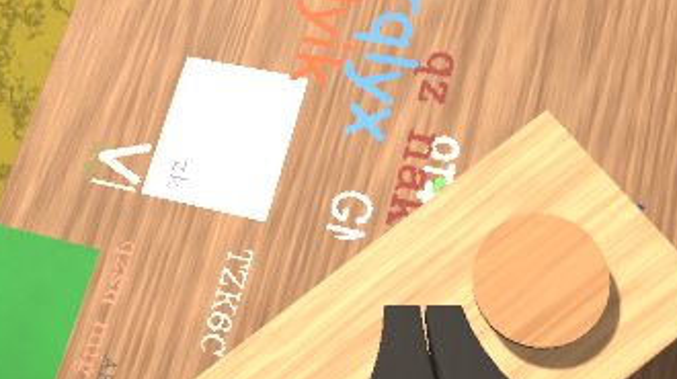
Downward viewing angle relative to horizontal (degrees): 71°
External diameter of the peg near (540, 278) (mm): 43 mm
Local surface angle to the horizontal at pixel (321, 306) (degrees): 0°
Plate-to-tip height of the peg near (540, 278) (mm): 11 mm
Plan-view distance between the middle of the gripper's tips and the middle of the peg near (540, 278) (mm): 36 mm
